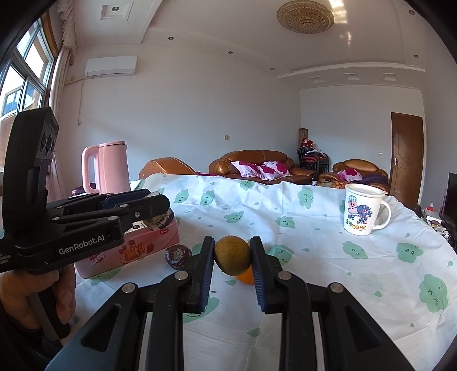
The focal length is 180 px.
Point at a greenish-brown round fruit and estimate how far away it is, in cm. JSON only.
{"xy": [233, 254], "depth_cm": 10.3}
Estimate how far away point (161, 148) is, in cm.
246.9
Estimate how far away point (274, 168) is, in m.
3.11
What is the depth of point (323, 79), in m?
3.10
